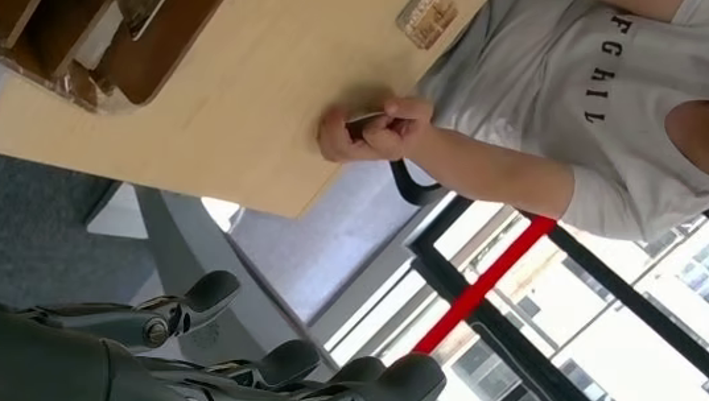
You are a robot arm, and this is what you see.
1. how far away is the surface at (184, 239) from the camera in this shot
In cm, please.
148.4 cm
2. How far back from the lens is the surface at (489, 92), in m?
1.025 m
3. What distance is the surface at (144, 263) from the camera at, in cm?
200.0 cm
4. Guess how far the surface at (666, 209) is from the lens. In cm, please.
87.4 cm
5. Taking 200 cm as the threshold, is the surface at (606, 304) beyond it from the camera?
yes
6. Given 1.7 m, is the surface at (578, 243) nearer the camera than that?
no
